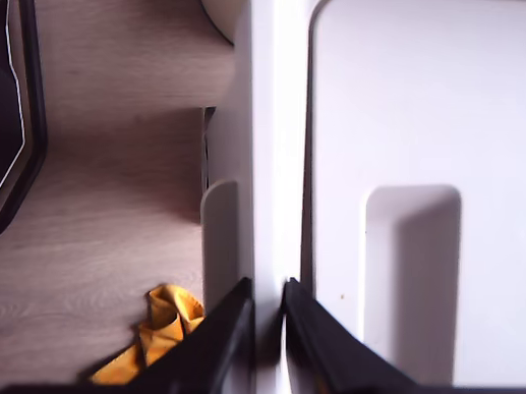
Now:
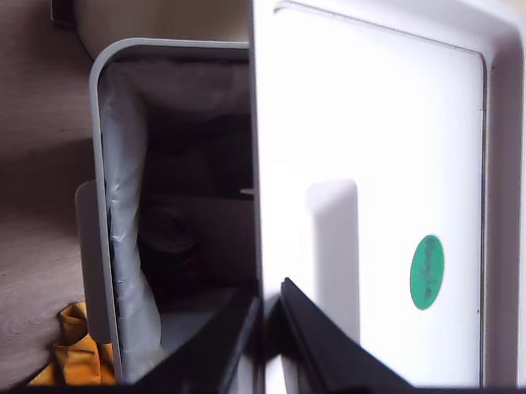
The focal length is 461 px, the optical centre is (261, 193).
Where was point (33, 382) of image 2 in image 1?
[114, 362]
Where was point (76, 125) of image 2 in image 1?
[185, 92]
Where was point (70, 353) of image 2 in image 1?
[155, 338]
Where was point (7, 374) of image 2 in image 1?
[90, 349]
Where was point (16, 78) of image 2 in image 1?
[127, 34]
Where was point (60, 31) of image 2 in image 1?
out of view
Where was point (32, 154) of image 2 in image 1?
[136, 119]
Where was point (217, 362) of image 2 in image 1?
on the gripper
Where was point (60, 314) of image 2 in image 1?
[149, 294]
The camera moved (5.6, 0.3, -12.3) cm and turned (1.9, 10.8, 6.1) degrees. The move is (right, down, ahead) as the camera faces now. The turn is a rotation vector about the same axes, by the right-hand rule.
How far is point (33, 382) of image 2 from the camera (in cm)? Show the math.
In image 1: (114, 362)
Lens distortion: small
Without the rotation = (114, 362) rotated by (-1.9, -10.8, -6.1) degrees = (30, 415)
Shift in y = 415 - 382 = 33 px
Pixels from centre = 415 - 193 = 222 px
Depth = (focal length · move down - pixels from centre · move ahead) / shift = (461 · 0.3 - 222 · (-12.3)) / 33 = (138.3 - (-2730.6)) / 33 = 2868.9 / 33 = 86.9 cm
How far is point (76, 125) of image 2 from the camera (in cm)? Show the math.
In image 1: (185, 92)
Lens distortion: small
Without the rotation = (185, 92) rotated by (-1.9, -10.8, -6.1) degrees = (82, 117)
Shift in y = 117 - 125 = -8 px, too small to triangulate
Depth ≈ 86.9 cm
